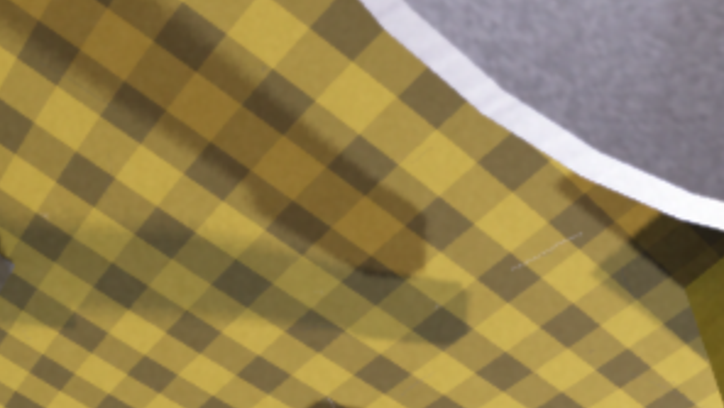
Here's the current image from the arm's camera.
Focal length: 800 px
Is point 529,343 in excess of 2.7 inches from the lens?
Yes
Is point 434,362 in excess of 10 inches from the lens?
No
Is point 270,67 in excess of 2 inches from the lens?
Yes
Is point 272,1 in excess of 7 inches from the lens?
No
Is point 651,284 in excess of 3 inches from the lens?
Yes
